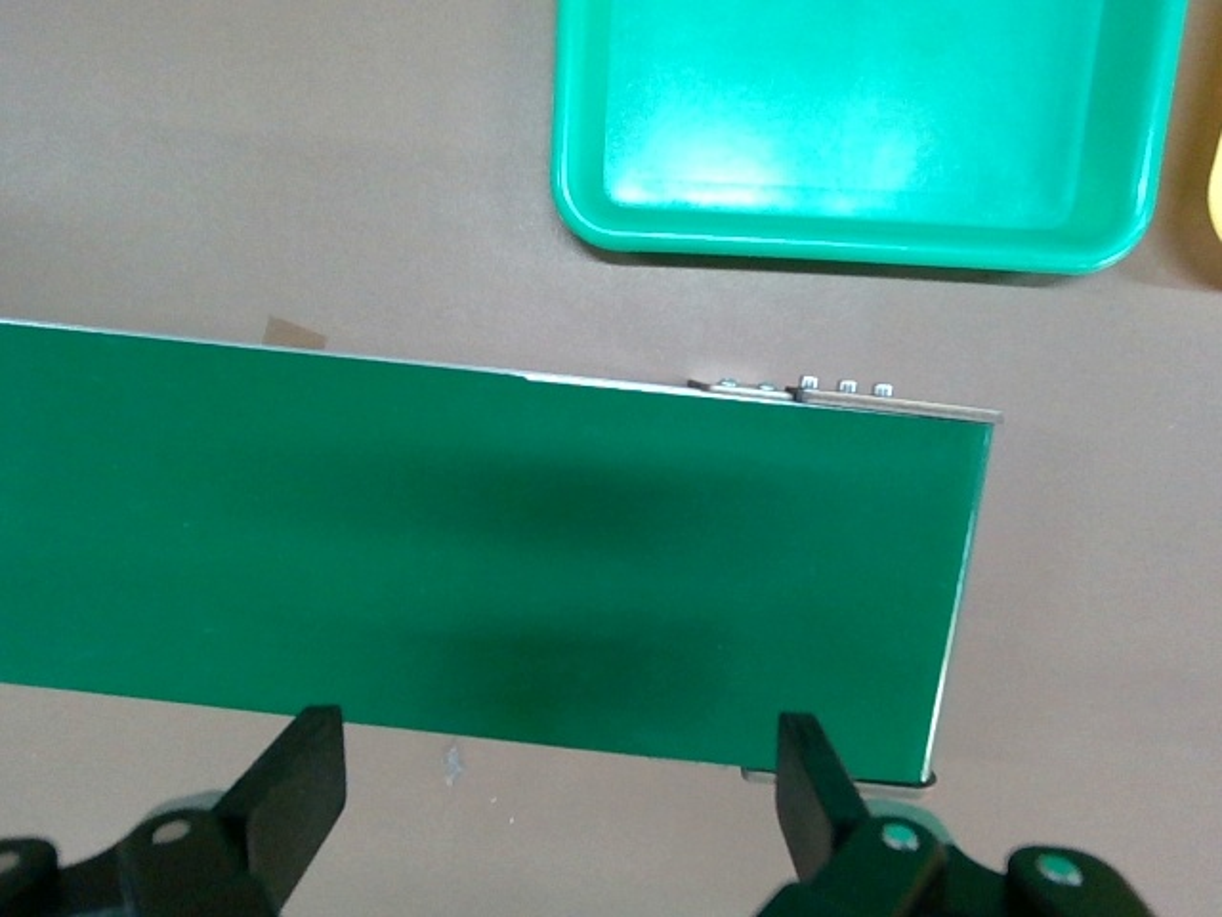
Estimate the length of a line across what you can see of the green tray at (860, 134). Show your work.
Actual span ≈ 25.4 cm
Edges: (552, 138), (1165, 138)
Apparent span = 1165 - 552 = 613 px
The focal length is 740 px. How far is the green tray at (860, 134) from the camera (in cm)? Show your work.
Distance = focal length · actual span / apparent span = 740 · 25.4 / 613 = 30.7 cm
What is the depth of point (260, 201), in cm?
34.1
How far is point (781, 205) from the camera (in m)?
0.333
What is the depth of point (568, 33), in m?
0.305
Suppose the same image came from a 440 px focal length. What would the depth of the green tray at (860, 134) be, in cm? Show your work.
Distance = focal length · actual span / apparent span = 440 · 25.4 / 613 = 18.2 cm
